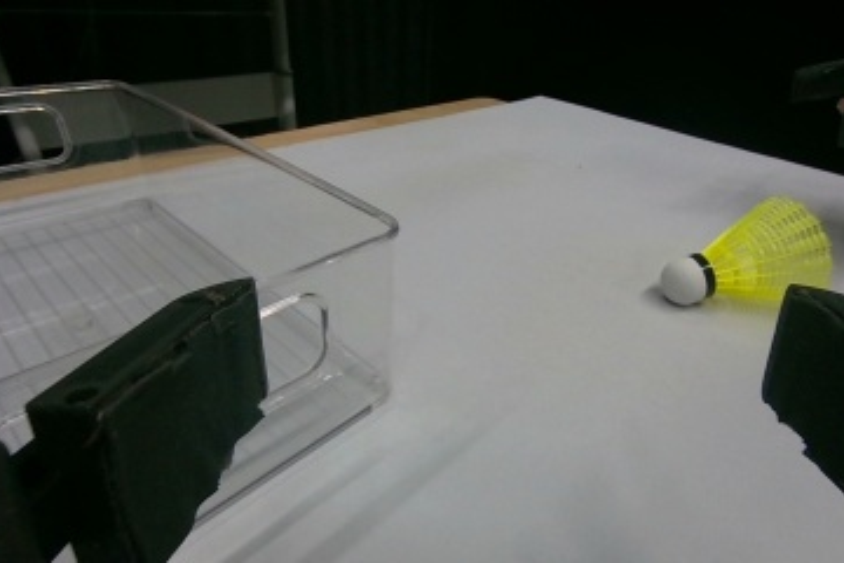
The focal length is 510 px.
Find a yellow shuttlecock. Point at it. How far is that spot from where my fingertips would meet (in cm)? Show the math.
Where the fingertips would meet: pixel (510, 315), depth ≈ 11.4 cm
Yellow shuttlecock: pixel (767, 254), depth ≈ 27.7 cm
Ahead = object depth - fingertip depth = 27.7 - 11.4 = 16.3 cm
Right of the fingertips ≈ 15.5 cm
Down from the fingertips ≈ -2.3 cm
Straight-line distance = √(ahead² + right² + down²) = √(16.3² + 15.5² + (-2.3)²) = 22.6 cm
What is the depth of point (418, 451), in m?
0.191
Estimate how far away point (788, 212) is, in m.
0.282
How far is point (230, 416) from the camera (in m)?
0.080
